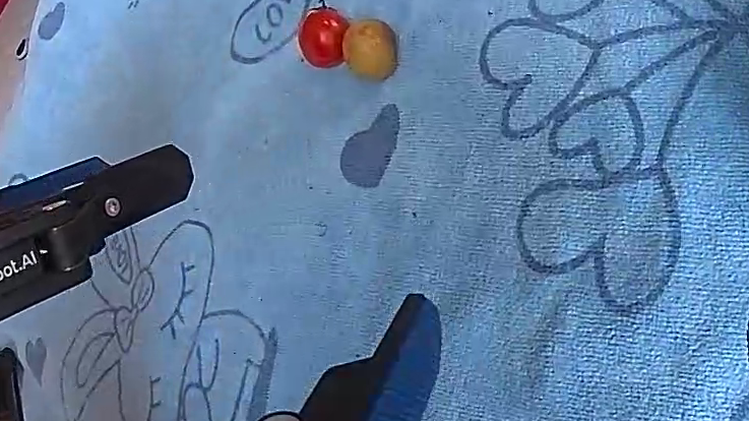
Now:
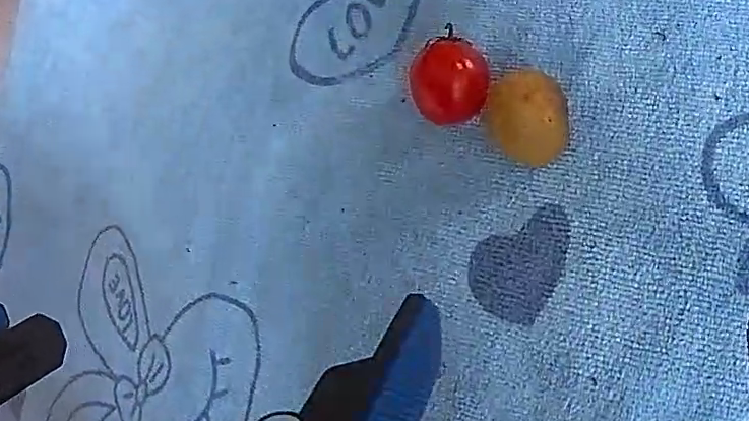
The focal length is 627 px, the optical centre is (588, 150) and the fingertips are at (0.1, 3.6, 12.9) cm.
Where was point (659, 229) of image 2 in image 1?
[452, 105]
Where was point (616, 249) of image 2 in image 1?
[427, 124]
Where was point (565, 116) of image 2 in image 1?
[396, 45]
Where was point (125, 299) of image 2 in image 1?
[122, 250]
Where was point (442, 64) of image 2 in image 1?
[319, 27]
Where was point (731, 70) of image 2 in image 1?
out of view
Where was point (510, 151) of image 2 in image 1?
[364, 75]
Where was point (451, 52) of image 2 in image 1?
[324, 17]
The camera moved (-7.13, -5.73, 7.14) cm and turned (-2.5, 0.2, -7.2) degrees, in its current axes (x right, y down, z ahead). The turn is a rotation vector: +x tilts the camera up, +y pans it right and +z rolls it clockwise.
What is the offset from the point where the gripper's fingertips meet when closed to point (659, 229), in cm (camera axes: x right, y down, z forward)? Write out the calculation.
In image 1: (452, 105)
Lens distortion: small
With the camera's turn undone = (452, 105) rotated by (2.5, -0.2, 7.2) degrees = (458, 60)
Shift in x = 458 - 659 = -201 px
Pixels from centre = 458 - 588 = -130 px
Depth = (focal length · move right - pixels from centre · move ahead) / shift = (627 · (-7.13) - (-130) · 7.14) / (-201) = (-4470.51 - (-928.2)) / (-201) = -3542.31 / (-201) = 17.6 cm
Right of the camera = (x - centre x) · depth / focal length = (659 - 588) · 17.6 / 627 = 2.0 cm
Down from the camera = (y - centre y) · depth / focal length = (229 - 150) · 17.6 / 627 = 2.2 cm
Offset = (right, down, depth) - fingertips = (2.0, 2.2, 17.6) - (0.1, 3.6, 12.9) = (1.9, -1.4, 4.7) cm
Would the fingertips close on that exact spot? no
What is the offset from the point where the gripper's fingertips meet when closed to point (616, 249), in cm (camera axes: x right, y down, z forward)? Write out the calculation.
In image 1: (427, 124)
Lens distortion: small
With the camera's turn undone = (427, 124) rotated by (2.5, -0.2, 7.2) degrees = (430, 76)
Shift in x = 430 - 616 = -186 px
Pixels from centre = 430 - 588 = -158 px
Depth = (focal length · move right - pixels from centre · move ahead) / shift = (627 · (-7.13) - (-158) · 7.14) / (-186) = (-4470.51 - (-1128.12)) / (-186) = -3342.39 / (-186) = 18.0 cm
Right of the camera = (x - centre x) · depth / focal length = (616 - 588) · 18.0 / 627 = 0.8 cm
Down from the camera = (y - centre y) · depth / focal length = (249 - 150) · 18.0 / 627 = 2.8 cm
Offset = (right, down, depth) - fingertips = (0.8, 2.8, 18.0) - (0.1, 3.6, 12.9) = (0.7, -0.8, 5.1) cm
Would the fingertips close on that exact spot? no
